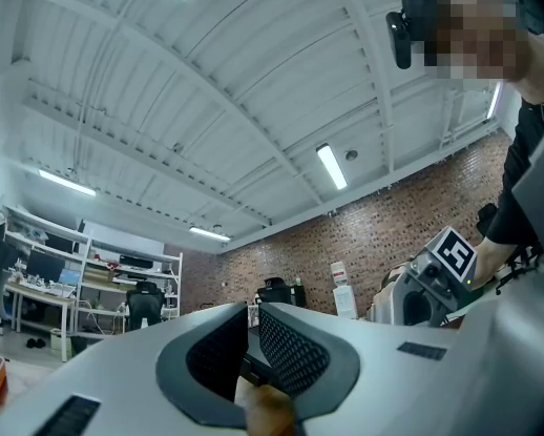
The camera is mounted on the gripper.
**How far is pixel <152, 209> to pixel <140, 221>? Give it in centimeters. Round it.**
53 cm

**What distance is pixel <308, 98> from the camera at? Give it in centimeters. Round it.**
174 cm

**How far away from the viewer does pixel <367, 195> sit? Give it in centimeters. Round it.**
347 cm

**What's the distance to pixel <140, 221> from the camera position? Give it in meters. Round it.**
3.09 m

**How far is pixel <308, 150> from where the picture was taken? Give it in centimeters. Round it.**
251 cm

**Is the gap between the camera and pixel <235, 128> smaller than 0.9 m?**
no

